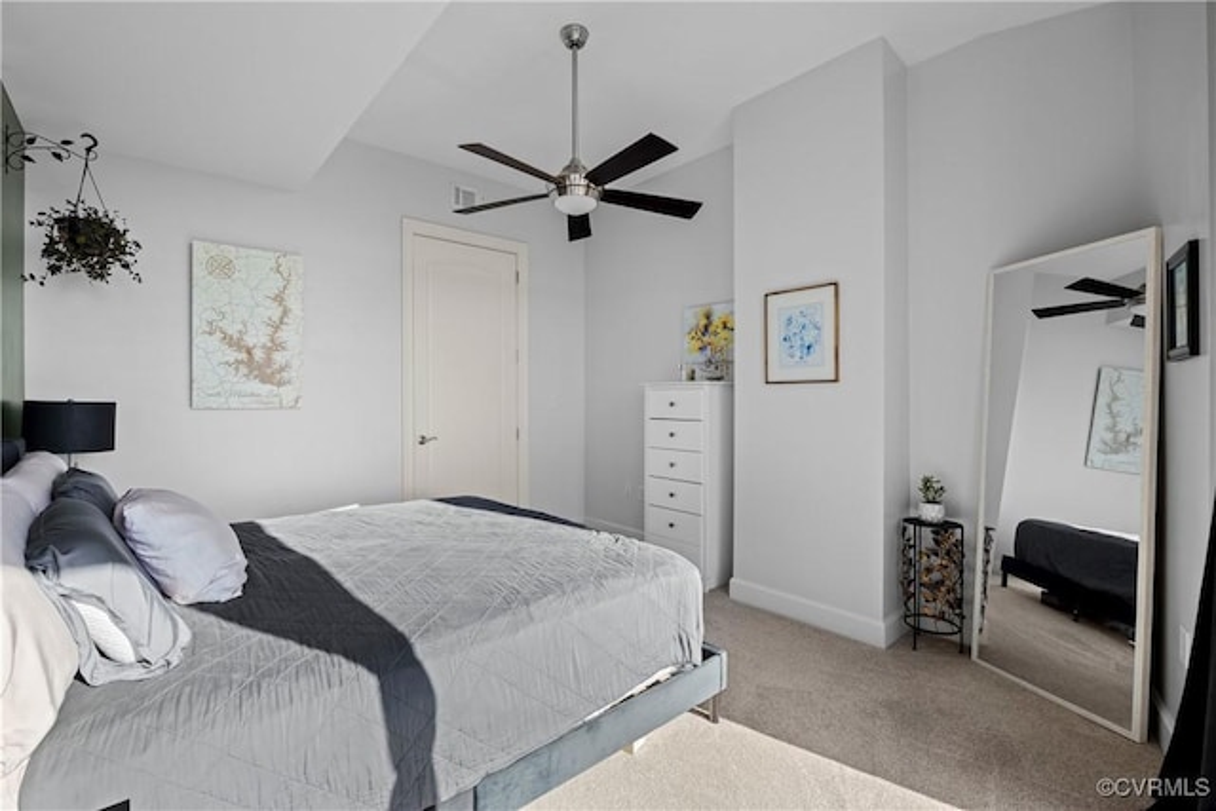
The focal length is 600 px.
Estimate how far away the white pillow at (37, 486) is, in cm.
181.4
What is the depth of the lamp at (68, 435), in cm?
242.4
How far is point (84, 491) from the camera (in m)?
1.872
